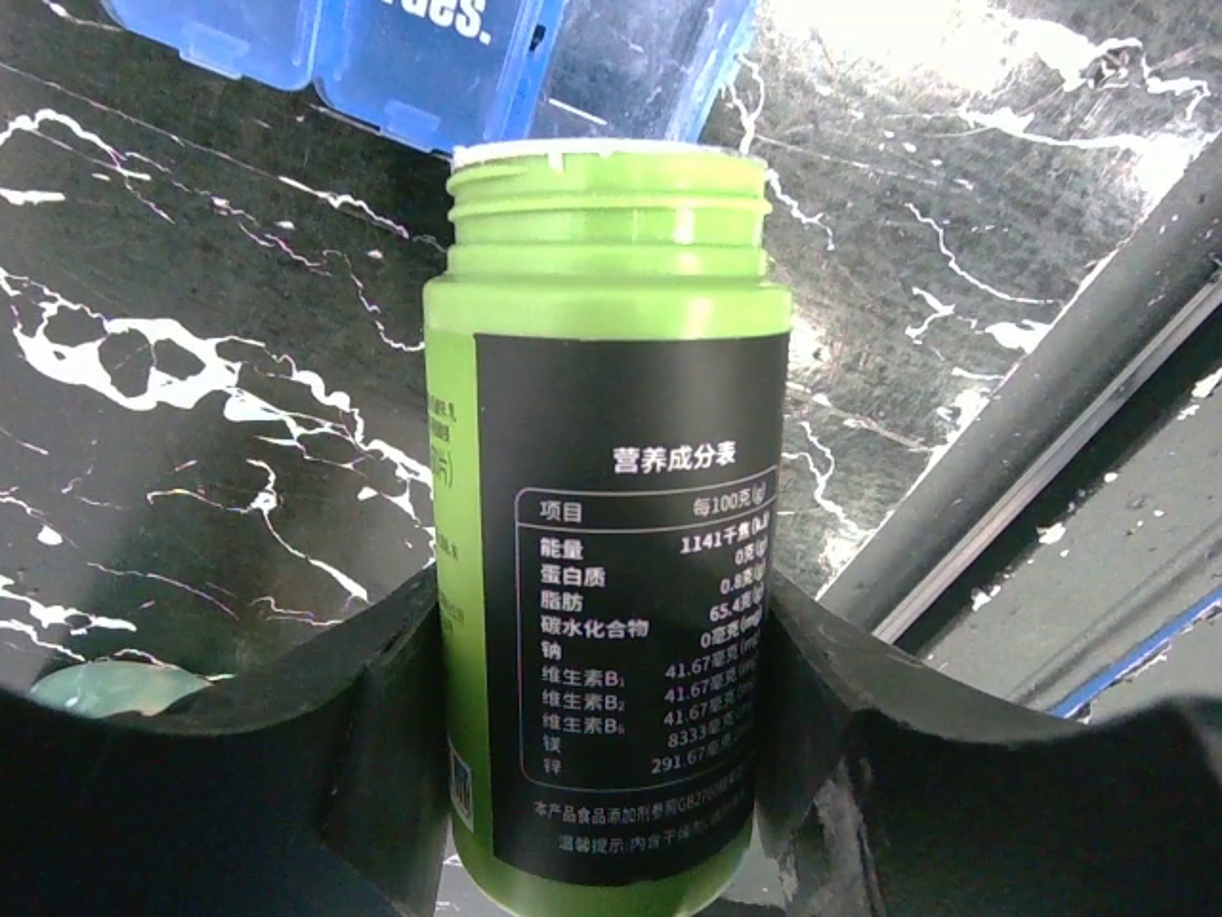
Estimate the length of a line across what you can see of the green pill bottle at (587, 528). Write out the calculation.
Real size ≈ 4.5 cm
Opposite edges: (438, 528), (774, 528)
Apparent size = 774 − 438 = 336 px
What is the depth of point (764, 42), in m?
0.126
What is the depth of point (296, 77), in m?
0.109
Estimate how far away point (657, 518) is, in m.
0.087
